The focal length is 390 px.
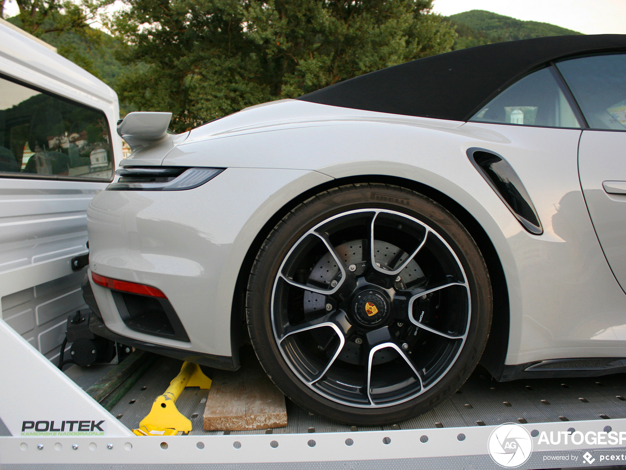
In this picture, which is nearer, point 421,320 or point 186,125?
point 421,320

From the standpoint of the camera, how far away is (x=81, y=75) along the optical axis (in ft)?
6.96

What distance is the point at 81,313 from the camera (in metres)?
1.58

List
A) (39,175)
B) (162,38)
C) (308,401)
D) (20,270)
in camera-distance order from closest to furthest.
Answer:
(308,401), (20,270), (39,175), (162,38)

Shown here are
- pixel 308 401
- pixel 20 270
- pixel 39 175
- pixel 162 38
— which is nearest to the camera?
pixel 308 401

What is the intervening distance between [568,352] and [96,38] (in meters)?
19.7

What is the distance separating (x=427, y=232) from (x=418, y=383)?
18.3 inches

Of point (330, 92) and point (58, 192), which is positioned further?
point (58, 192)

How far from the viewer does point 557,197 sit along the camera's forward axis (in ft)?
3.89

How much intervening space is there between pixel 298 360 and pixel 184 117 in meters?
16.9

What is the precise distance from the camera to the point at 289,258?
1164 millimetres

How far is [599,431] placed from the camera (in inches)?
42.3

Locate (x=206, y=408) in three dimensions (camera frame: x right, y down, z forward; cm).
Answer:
(-33, 54, 118)

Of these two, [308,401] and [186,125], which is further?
[186,125]

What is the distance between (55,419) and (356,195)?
41.7 inches

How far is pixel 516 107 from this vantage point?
1.33m

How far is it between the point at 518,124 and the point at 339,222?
2.27 feet

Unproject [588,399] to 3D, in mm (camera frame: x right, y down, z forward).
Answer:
(911, 546, 1306)

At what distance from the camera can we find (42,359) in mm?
1071

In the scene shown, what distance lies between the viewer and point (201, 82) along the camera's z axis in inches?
580

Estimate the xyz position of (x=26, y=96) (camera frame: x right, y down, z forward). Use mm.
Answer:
(-1280, -616, 1689)

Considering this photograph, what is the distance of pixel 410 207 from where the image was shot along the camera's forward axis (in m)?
1.17

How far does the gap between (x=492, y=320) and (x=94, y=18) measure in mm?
19259
